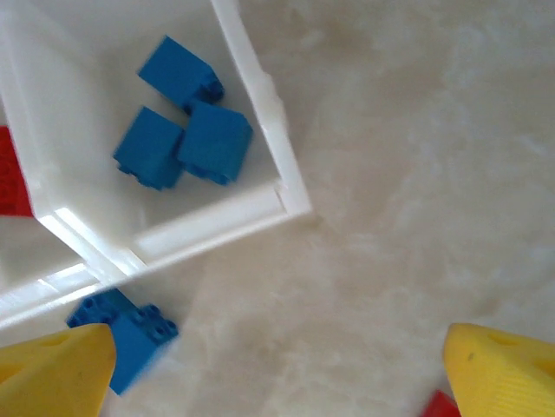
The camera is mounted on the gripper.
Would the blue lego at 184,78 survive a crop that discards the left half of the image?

No

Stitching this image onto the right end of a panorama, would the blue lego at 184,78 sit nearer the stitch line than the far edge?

Yes

